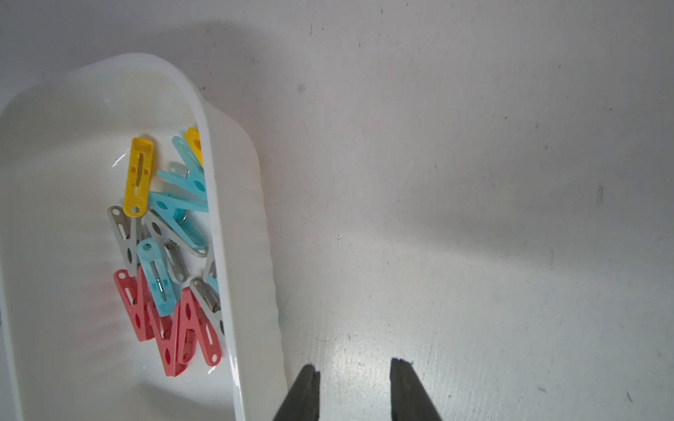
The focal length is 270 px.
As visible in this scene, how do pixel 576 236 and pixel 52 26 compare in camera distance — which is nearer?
pixel 576 236

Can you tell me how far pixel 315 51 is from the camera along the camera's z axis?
0.175 meters

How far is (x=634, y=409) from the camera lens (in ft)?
0.490

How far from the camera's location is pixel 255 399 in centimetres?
13.7

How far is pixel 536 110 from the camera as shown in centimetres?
15.4

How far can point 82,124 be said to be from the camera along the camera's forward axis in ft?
0.564

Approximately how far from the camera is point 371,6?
0.168 meters

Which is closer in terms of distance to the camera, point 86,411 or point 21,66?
point 86,411

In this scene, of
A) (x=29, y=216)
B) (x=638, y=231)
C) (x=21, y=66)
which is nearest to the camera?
(x=638, y=231)

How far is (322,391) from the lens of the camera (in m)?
0.181

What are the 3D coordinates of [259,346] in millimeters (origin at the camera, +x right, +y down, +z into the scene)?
(-44, 72, 151)

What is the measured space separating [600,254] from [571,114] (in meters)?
0.072

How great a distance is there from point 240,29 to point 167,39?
60mm

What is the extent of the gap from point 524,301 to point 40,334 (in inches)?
11.69

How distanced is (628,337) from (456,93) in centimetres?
15.2

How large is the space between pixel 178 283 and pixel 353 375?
0.434 feet

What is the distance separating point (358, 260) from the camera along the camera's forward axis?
0.174 meters

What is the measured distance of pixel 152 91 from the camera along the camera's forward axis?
0.510 feet

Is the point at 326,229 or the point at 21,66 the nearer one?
the point at 326,229

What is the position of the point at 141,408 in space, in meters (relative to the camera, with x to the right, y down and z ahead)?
(-0.152, 0.143, 0.201)

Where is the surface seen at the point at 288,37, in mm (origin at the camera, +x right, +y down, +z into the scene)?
(-32, -107, 178)

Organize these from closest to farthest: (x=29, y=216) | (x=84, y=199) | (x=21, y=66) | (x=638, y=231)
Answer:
(x=638, y=231), (x=29, y=216), (x=84, y=199), (x=21, y=66)

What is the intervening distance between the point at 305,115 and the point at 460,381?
0.595 ft
